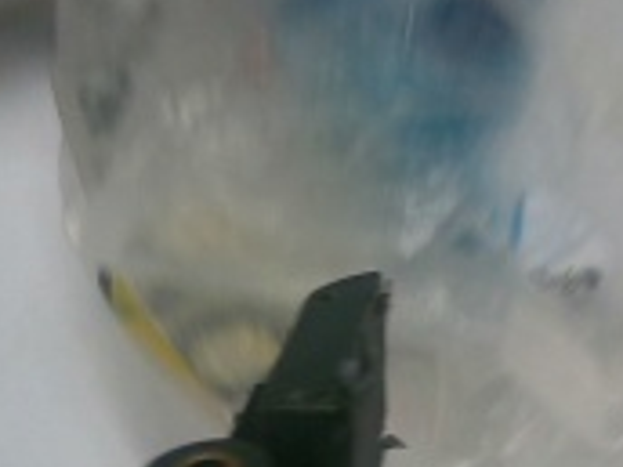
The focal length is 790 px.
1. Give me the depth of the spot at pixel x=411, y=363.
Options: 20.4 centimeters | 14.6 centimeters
20.4 centimeters
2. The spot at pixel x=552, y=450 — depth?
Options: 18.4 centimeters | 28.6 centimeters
18.4 centimeters
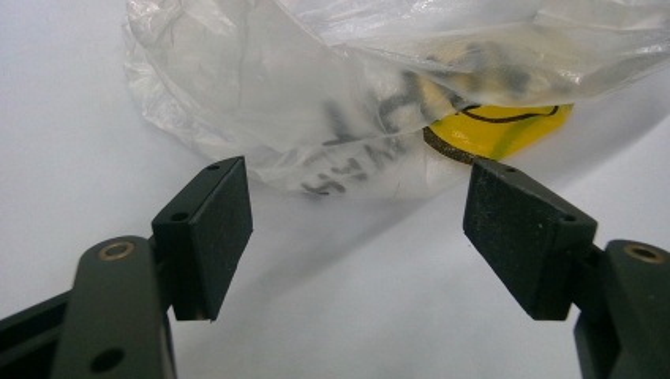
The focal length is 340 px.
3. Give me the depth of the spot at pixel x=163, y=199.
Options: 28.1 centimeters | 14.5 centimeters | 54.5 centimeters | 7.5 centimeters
14.5 centimeters
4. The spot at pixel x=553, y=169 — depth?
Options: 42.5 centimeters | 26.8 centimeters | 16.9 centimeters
16.9 centimeters
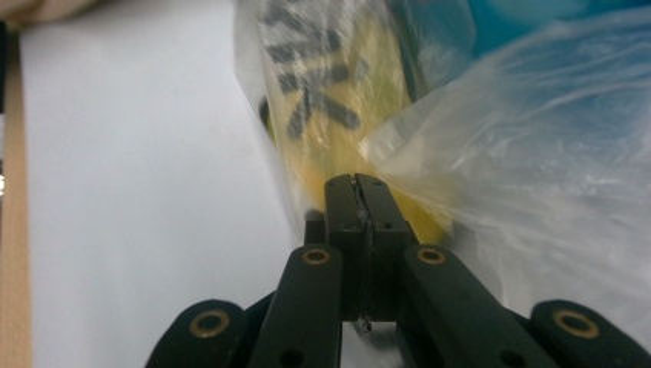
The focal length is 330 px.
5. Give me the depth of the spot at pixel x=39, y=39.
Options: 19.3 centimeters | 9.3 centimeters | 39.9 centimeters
19.3 centimeters
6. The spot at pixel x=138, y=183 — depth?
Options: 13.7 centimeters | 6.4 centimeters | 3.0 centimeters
13.7 centimeters
